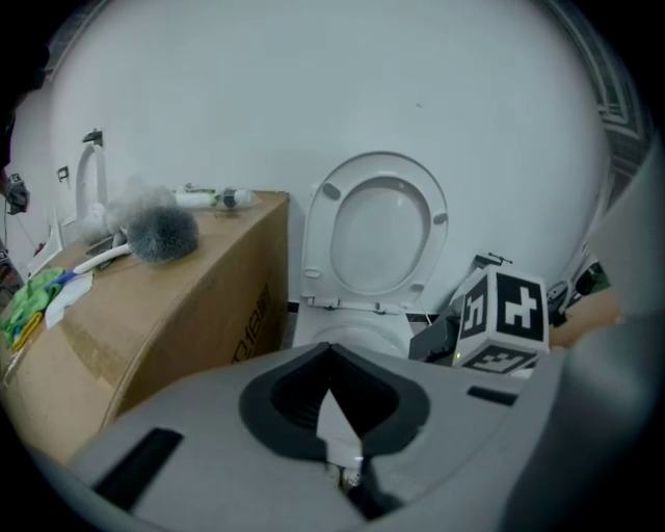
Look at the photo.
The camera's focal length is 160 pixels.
As seen in the photo, which lies farther from the camera: point (256, 327) or point (229, 258)? point (256, 327)
As seen in the photo, which lies farther from the camera: point (435, 218) or point (303, 216)? point (303, 216)
As seen in the photo, which lies farther from the camera: the upright lid at (380, 233) or point (227, 350)? the upright lid at (380, 233)
As seen in the photo, which lies farther from the camera: point (367, 231) or point (304, 156)? point (304, 156)
